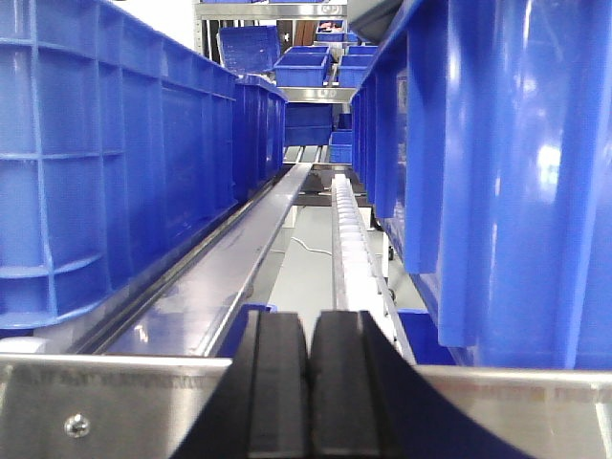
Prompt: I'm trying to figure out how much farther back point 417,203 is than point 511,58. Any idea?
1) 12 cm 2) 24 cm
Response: 1

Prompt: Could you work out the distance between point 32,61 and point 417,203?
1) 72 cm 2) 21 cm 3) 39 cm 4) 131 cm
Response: 2

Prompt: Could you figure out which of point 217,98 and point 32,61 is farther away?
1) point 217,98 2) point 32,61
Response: 1

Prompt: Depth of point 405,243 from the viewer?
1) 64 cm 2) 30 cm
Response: 2

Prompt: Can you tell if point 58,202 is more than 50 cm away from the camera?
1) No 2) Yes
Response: 1

